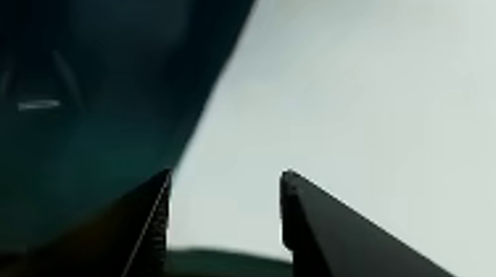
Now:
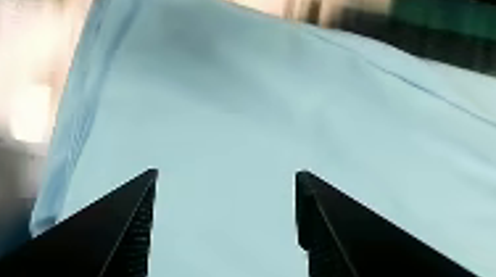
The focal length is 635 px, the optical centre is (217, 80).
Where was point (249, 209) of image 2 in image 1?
[492, 0]
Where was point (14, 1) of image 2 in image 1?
out of view
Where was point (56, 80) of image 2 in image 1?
out of view
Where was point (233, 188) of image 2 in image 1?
out of view
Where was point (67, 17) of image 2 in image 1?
out of view
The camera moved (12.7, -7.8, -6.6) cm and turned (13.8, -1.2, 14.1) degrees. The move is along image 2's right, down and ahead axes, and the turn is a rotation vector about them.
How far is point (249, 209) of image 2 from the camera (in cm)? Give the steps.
In image 1: (492, 0)
Lens distortion: small
Without the rotation = (492, 0) rotated by (-13.8, 1.2, -14.1) degrees = (495, 86)
Parallax in x = 495 - 249 = 246 px
Pixels from centre = 495 - 217 = 278 px
Depth = (focal length * move right - pixels from centre * move ahead) / parallax = (635 * 12.7 - 278 * (-6.6)) / 246 = (8064.5 - (-1834.8)) / 246 = 9899.3 / 246 = 40.2 cm
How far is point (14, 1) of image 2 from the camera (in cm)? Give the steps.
In image 1: out of view, so can't triangulate
Depth by eye ~ 32.8 cm
